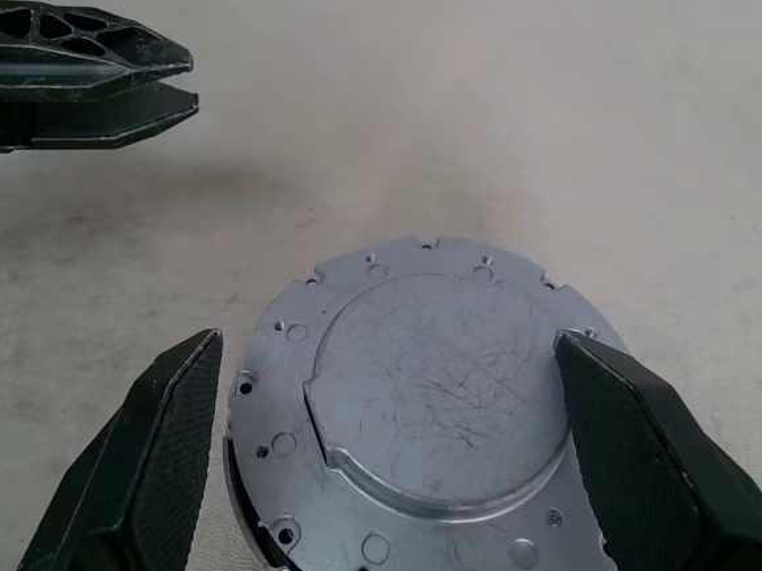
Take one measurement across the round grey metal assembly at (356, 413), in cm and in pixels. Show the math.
True size ≈ 6.2 cm
Edges: (229, 410), (566, 419)
Apparent size = √((566 − 229)² + (419 − 410)²) = 337 px
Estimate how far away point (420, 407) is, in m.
0.093
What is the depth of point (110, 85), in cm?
11.5
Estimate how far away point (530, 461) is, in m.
0.089
